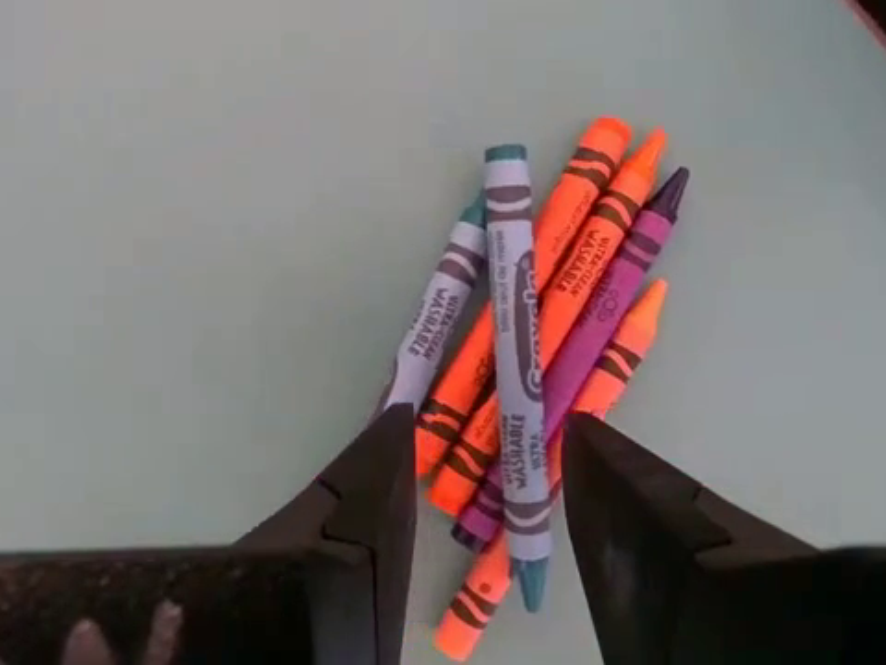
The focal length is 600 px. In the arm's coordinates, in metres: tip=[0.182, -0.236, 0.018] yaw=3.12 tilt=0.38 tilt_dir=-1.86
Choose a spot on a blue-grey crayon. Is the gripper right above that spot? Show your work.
Blue-grey crayon: pixel (514, 350)
Going straight down, the gripper lands at: (475, 425)
Gap right in the picture ≈ 0.006 m
Gap up in the picture ≈ 0.015 m
Picture right, in the arm's axes = (cos(yaw), sin(yaw)) = (cos(3.12), sin(3.12)) = (-1.000, 0.022)
Picture up, in the arm's axes = (-sin(yaw), cos(yaw)) = (-0.022, -1.000)
Move = gap right × picture right + gap up × picture up = 0.006 × (-1.000, 0.022) + 0.015 × (-0.022, -1.000) = (-0.006, -0.015) m
New position = tip + move = (0.182, -0.236) + (-0.006, -0.015) = (0.176, -0.251) m
Length of the move = √((-0.006)² + (-0.015)²) = 0.016 m
Lined up (within 0.02 m)? 0.016 < 0.02, so yes
